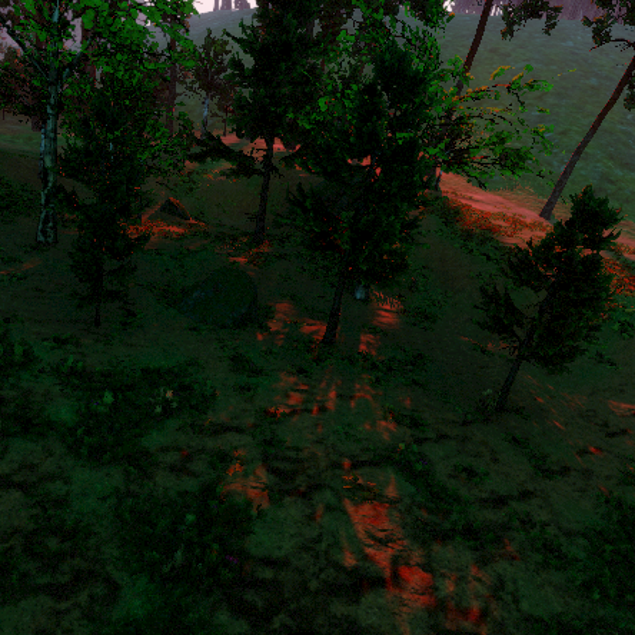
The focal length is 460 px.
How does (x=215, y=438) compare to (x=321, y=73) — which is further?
(x=321, y=73)

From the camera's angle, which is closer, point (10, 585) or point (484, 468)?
point (10, 585)

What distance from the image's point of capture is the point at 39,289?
1447 centimetres

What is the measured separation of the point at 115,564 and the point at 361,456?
5.44m

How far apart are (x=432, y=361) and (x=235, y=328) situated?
6876mm

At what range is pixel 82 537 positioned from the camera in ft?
21.1

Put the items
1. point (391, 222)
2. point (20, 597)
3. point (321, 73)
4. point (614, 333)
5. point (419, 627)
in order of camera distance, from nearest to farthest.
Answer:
point (20, 597) → point (419, 627) → point (391, 222) → point (614, 333) → point (321, 73)

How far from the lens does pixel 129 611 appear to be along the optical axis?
18.5ft

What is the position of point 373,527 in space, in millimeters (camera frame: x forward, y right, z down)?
(8123, 965, 3723)

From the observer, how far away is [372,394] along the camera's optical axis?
12.9 meters

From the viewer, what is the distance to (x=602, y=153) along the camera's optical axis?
5014cm

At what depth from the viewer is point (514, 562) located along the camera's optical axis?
26.8ft

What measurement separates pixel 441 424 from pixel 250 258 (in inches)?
494

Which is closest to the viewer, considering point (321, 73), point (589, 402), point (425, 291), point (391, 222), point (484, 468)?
point (484, 468)

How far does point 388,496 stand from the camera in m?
8.99

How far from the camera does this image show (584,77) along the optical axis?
69.2 meters

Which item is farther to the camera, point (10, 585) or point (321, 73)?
point (321, 73)

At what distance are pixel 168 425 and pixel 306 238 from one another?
18647 millimetres

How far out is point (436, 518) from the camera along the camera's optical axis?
8.75 meters

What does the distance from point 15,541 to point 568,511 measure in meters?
10.4

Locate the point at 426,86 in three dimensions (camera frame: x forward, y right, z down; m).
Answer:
(13.24, 2.94, -6.36)

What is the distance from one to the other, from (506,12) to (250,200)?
72.0ft

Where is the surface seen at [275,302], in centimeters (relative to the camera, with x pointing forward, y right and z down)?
(1832, -177, -57)
